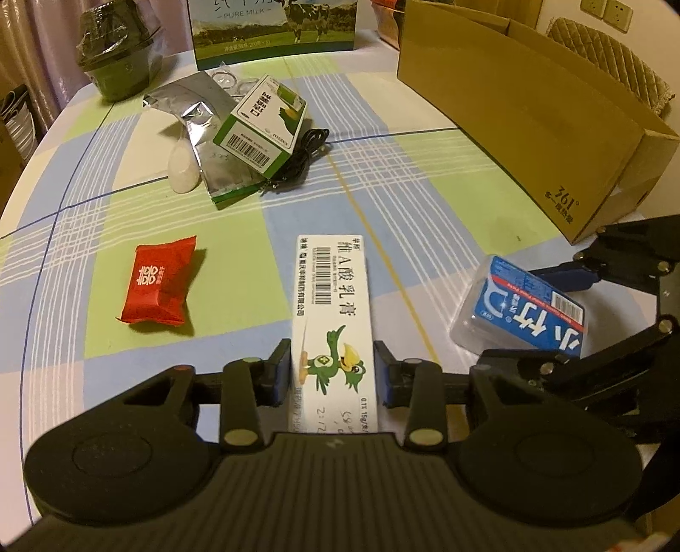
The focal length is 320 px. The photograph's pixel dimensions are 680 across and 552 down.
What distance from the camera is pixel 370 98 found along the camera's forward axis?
34.4 cm

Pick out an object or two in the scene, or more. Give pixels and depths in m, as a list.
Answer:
- white ointment box (332, 314): 0.165 m

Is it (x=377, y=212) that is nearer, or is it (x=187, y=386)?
(x=187, y=386)

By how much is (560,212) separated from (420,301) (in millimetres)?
161

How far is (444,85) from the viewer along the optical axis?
304mm

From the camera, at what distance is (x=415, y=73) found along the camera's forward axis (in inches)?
13.47

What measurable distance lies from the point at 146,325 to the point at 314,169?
0.588 feet

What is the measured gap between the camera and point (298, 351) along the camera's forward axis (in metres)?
0.152

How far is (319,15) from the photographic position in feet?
1.276

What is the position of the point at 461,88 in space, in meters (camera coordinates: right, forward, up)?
(0.132, 0.280, 0.199)

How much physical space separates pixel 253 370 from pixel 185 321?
0.332 ft

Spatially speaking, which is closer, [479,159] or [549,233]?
[549,233]

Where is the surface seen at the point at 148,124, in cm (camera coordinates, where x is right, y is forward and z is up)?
(-23.5, 31.7, 18.8)

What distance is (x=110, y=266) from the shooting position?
199mm

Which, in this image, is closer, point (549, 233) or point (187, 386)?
point (187, 386)

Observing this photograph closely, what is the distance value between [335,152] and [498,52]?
18.6 cm

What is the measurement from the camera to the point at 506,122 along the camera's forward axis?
0.245 m

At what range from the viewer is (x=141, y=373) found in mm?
159
